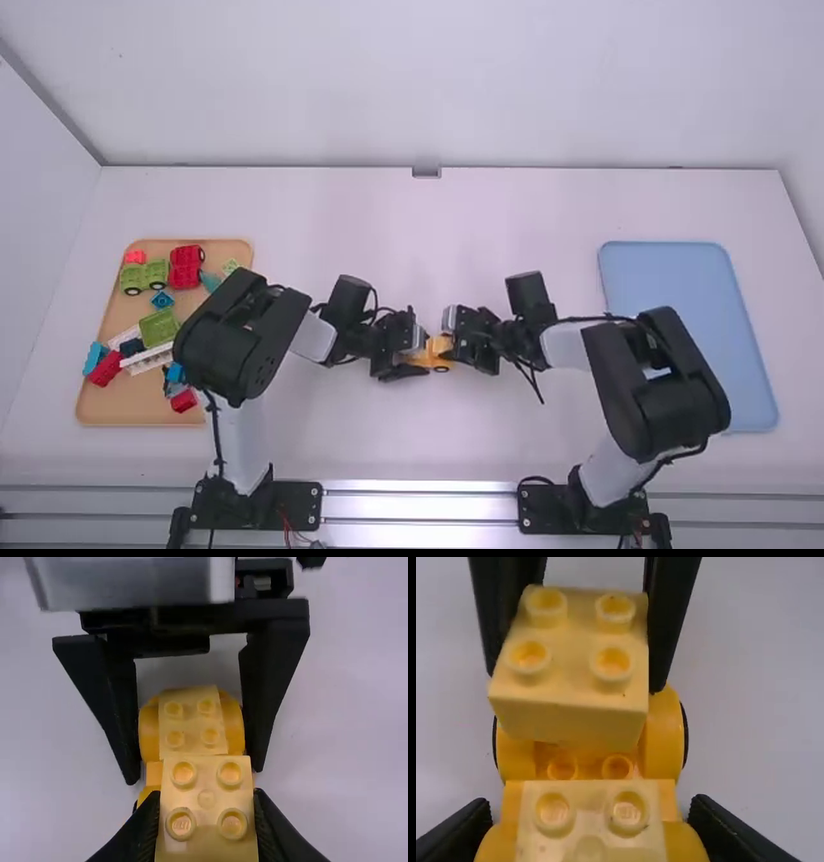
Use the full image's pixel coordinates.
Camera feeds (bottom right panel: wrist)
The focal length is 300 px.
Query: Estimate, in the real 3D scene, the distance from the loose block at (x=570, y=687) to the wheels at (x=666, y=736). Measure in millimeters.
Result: roughly 33 mm
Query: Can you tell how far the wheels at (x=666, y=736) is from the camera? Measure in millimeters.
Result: roughly 79 mm
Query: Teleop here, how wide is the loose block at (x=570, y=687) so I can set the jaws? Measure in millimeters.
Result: roughly 32 mm
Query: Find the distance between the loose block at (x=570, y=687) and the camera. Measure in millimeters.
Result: roughly 61 mm
